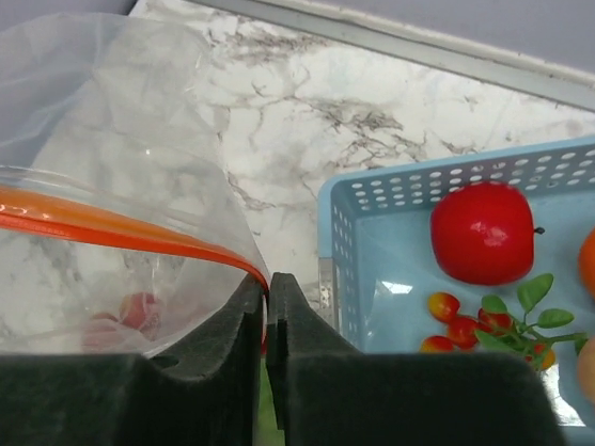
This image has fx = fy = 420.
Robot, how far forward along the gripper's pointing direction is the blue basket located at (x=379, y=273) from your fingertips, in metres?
0.126 metres
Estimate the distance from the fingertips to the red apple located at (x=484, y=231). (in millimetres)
203 millimetres
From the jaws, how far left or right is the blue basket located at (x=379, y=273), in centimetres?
9.0 centimetres to the right
